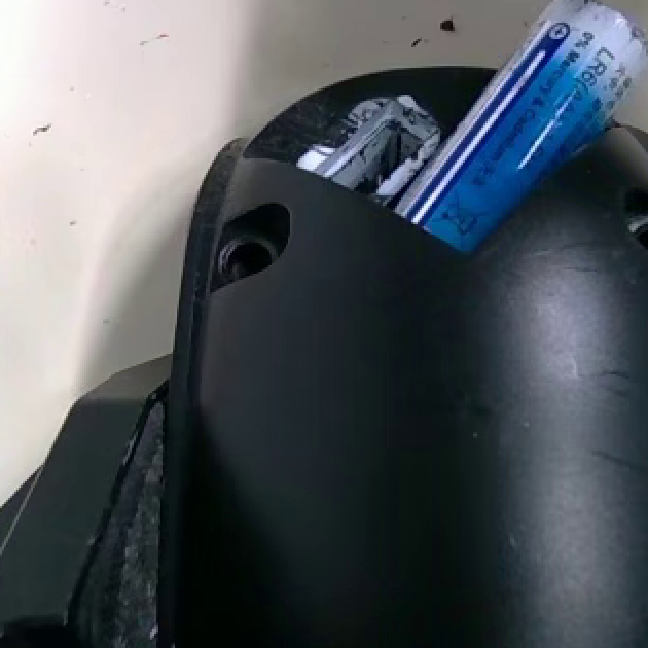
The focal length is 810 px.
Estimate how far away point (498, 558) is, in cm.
7.2
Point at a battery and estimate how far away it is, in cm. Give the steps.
Pixel: (552, 99)
Endpoints: (483, 93), (567, 157)
Span in pixels = √((567 − 483)² + (157 − 93)²) = 106 px
Physical span ≈ 1.2 cm
Distance from the camera = focal length × physical span / span in pixels = 810 × 1.2 / 106 = 9.2 cm
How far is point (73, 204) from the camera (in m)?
0.121
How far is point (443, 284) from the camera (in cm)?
8.1
